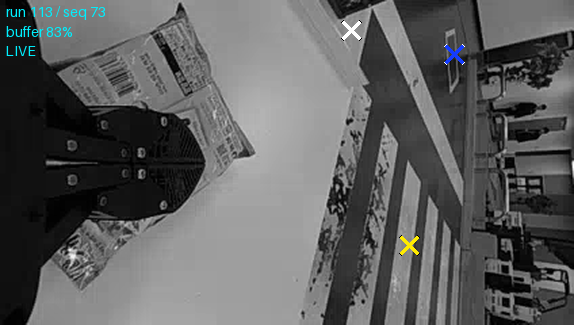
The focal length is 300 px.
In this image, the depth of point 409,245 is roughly 320 centimetres.
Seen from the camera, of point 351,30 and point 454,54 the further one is point 454,54.
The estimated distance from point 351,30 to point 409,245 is 305 centimetres.
